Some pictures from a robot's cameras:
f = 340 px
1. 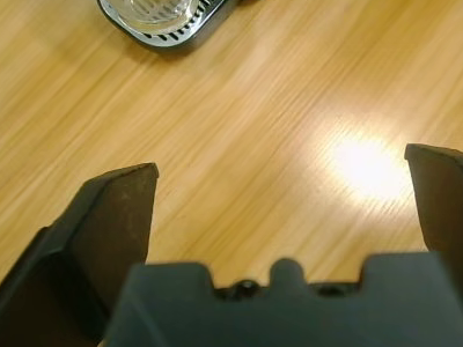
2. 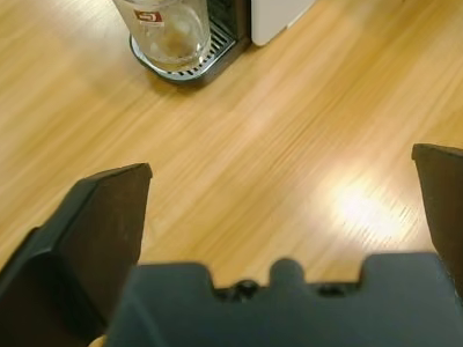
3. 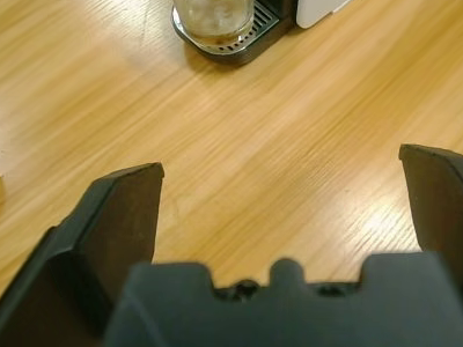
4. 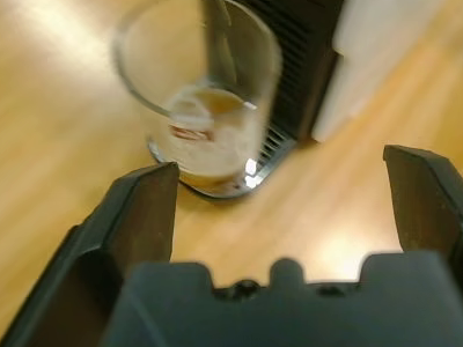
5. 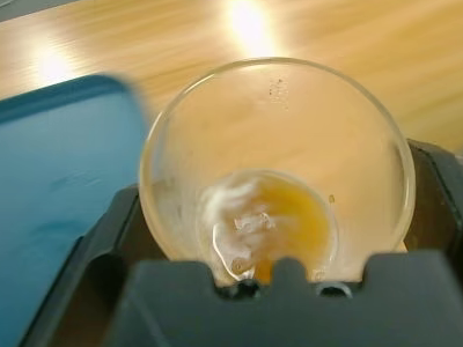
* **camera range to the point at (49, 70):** 14 in.
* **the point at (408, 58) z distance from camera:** 13 in.
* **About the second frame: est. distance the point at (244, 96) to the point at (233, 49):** 2 in.
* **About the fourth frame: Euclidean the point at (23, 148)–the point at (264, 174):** 7 in.
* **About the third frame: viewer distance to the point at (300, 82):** 13 in.
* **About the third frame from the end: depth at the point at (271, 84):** 13 in.
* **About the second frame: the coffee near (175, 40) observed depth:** 12 in.
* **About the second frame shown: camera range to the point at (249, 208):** 12 in.
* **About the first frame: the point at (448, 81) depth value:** 11 in.
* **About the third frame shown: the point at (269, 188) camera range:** 11 in.
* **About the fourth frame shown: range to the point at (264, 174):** 9 in.
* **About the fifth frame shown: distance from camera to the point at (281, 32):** 14 in.
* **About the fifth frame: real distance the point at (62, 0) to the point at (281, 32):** 62 in.
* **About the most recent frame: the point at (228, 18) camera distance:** 14 in.
